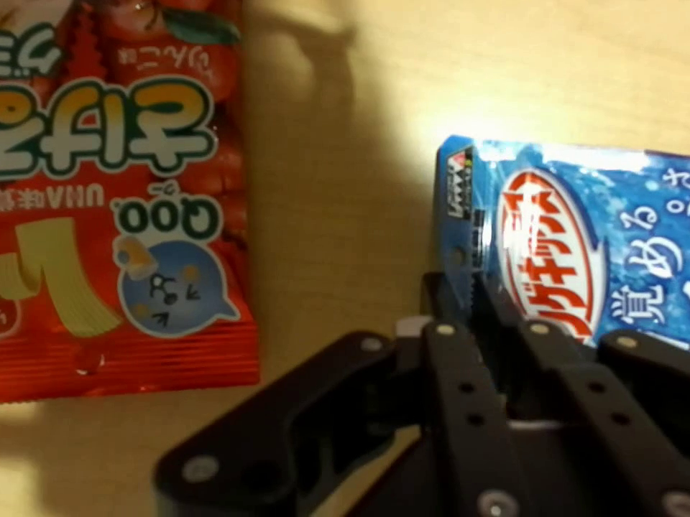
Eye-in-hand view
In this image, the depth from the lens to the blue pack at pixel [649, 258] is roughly 0.16 meters.
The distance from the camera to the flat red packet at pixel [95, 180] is 0.17 meters.
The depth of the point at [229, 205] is 0.17 meters.
